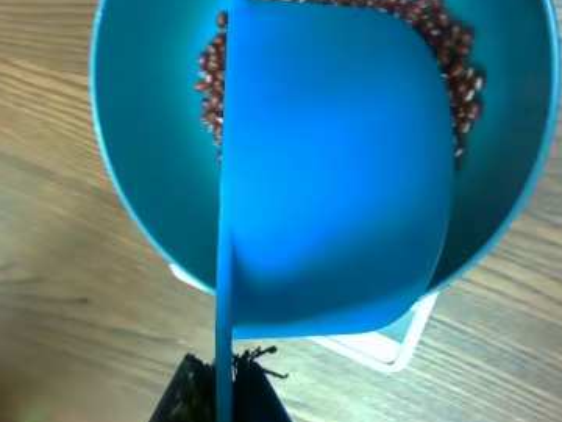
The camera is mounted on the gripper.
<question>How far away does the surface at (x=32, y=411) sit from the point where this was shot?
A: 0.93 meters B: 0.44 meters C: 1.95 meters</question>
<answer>B</answer>
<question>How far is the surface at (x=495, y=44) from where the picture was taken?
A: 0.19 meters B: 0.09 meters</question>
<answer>A</answer>
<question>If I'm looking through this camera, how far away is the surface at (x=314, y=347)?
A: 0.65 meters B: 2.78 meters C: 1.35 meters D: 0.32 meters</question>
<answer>D</answer>
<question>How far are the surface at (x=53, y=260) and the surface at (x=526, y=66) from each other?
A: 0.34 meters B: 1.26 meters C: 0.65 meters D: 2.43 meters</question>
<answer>A</answer>
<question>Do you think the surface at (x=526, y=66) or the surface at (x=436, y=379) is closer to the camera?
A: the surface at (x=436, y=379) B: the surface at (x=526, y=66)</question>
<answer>B</answer>
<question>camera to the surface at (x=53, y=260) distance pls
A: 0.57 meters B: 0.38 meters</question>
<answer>B</answer>
